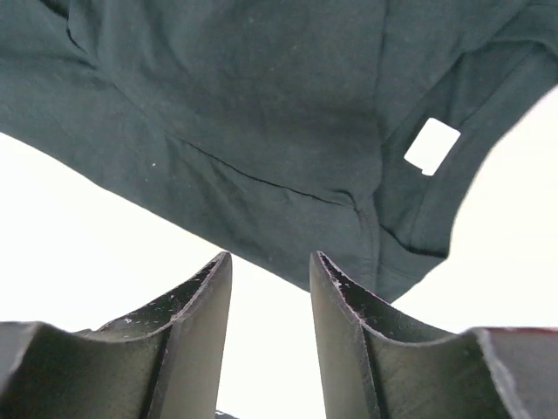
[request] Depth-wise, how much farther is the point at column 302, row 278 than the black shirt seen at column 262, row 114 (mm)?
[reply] 36 mm.
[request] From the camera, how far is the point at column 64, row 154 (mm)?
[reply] 272 mm.
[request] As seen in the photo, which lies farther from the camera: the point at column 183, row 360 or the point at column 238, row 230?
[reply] The point at column 238, row 230.
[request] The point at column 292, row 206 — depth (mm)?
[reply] 252 mm.
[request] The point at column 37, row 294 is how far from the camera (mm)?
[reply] 325 mm.
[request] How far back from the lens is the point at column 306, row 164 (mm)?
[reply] 242 mm.
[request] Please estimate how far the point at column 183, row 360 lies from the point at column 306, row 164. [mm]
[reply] 189 mm.
